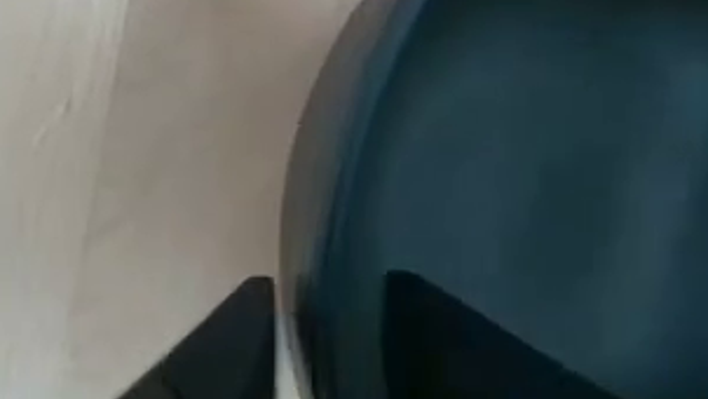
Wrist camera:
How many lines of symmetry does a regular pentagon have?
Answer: Five
Please tell me the depth of pixel [355, 76] as seen from the camera. I need it in meters.
Answer: ~0.096 metres
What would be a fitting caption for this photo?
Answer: A gripper at the rim of a dark dish
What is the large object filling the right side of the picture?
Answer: A dark, rounded dish or bowl
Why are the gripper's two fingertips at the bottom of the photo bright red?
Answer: They aren't red; they're black
